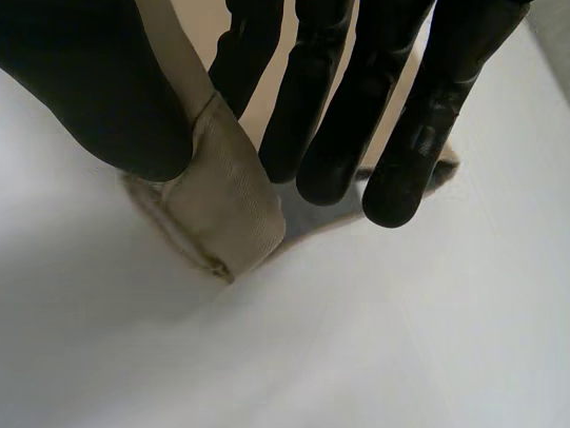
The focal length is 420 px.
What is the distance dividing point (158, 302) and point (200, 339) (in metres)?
0.031

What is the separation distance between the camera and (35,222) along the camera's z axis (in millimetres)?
195

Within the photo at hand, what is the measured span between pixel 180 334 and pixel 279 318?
2.49 inches

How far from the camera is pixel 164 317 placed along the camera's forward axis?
0.216 meters

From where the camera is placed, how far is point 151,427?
198mm

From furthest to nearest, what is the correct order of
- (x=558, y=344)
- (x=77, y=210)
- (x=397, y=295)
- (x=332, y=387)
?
1. (x=558, y=344)
2. (x=397, y=295)
3. (x=332, y=387)
4. (x=77, y=210)

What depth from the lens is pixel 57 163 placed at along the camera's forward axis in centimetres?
20.7

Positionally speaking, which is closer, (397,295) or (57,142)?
(57,142)

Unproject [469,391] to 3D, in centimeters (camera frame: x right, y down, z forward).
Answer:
(14.3, 13.8, 32.7)

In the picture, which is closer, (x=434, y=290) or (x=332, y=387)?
(x=332, y=387)

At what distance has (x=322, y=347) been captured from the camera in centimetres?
26.5

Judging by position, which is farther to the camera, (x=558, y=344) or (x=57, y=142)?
(x=558, y=344)

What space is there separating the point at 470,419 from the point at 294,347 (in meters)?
0.168

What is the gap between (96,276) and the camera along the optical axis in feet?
0.670

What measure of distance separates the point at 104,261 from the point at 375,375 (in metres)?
0.190

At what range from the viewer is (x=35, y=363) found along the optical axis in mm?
180

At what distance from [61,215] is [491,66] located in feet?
1.797

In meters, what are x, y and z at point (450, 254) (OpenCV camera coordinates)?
(0.142, 0.035, 0.364)

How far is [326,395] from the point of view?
0.256 m

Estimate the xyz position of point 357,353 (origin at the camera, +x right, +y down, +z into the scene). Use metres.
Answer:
(0.048, 0.093, 0.279)

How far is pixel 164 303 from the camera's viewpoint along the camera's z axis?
0.218m

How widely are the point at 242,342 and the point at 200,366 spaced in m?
0.028

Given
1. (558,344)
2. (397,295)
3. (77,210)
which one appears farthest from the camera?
(558,344)
